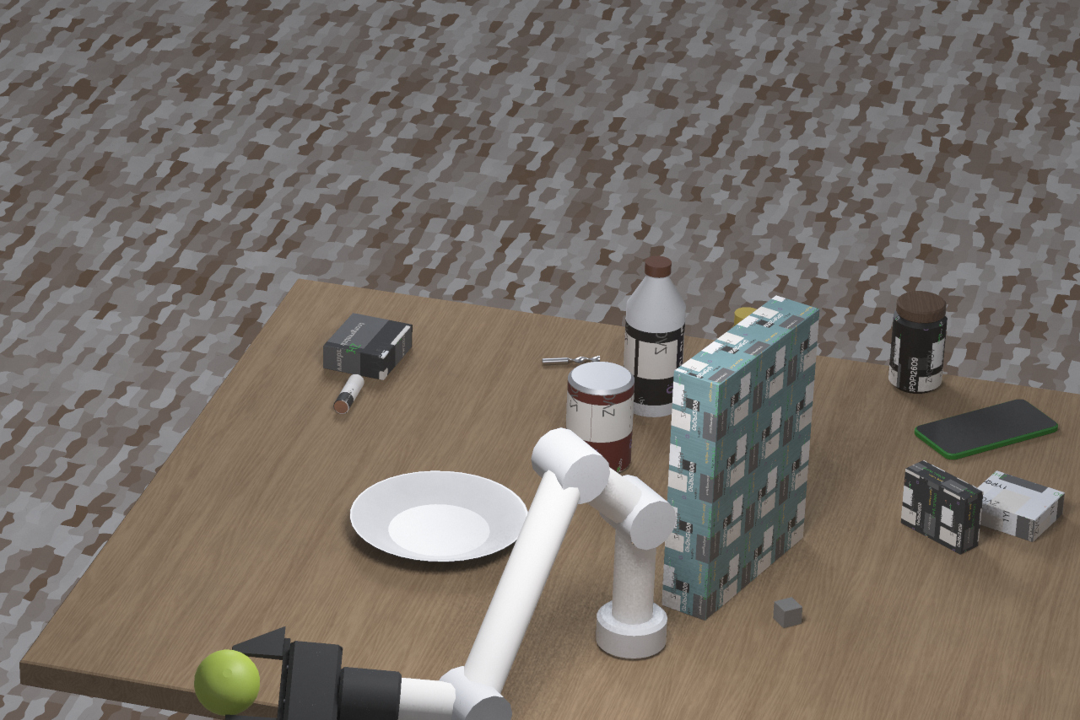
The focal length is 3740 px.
[request] What's the distance between the phone @ [985, 429] and the jar @ [918, 342]? Measure in centimeters. Digits only.
[reply] 13
[request] What's the distance to the plate @ [439, 516] from the camera position? Measure in centimeters. Digits only.
[reply] 406
[request] Calculate the distance from the block @ [787, 612] to the plate @ [439, 516]. Measure in centimeters. Digits only.
[reply] 42
[request] Would the jar @ [918, 342] be more than 800cm from the camera in this shot? Answer yes or no.
[reply] no
